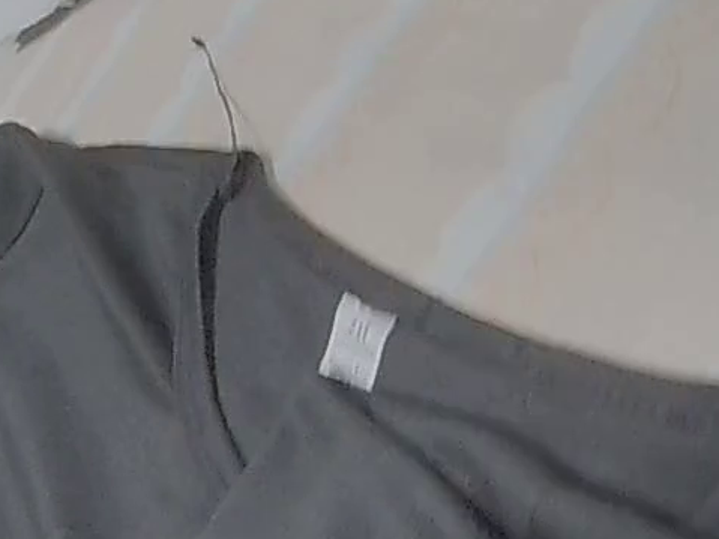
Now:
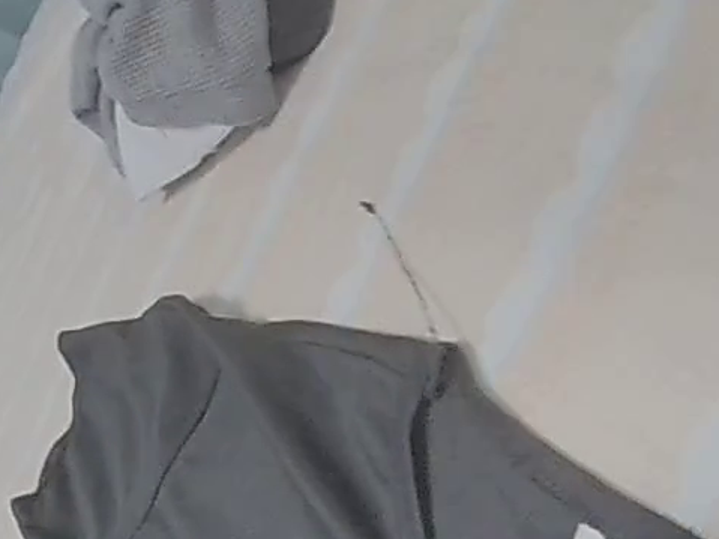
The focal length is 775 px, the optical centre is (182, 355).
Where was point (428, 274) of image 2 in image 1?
[241, 97]
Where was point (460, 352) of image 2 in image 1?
[256, 158]
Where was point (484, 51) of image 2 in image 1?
out of view
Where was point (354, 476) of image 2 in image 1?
[148, 273]
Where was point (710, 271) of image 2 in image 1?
[485, 81]
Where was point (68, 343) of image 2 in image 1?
out of view
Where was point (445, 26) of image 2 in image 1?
out of view
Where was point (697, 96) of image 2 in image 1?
out of view
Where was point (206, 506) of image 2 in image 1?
[11, 313]
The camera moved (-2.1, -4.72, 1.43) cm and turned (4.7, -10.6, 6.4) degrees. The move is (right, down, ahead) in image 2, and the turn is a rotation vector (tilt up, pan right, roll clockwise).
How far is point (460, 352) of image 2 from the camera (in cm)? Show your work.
Same point in image 1: (256, 158)
Lens distortion: too large to triangulate
Estimated depth: about 23.1 cm
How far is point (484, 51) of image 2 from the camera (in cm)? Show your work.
Same point in image 1: out of view, so can't triangulate
Estimated depth: about 25.9 cm
